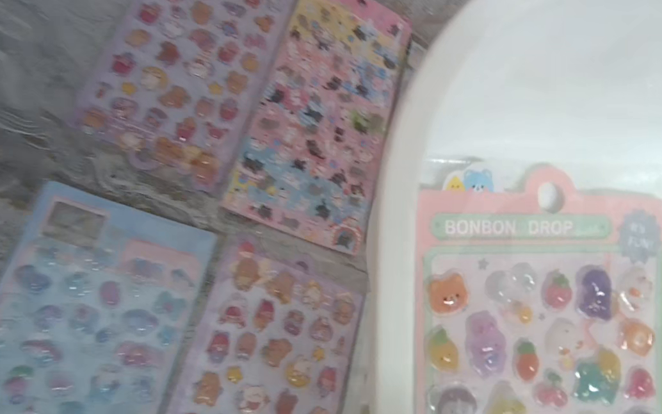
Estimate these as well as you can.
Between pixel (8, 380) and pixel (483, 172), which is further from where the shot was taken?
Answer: pixel (8, 380)
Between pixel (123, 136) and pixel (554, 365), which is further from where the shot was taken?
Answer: pixel (123, 136)
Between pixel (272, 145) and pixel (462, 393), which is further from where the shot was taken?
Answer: pixel (272, 145)
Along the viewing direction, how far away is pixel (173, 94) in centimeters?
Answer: 31.4 centimeters
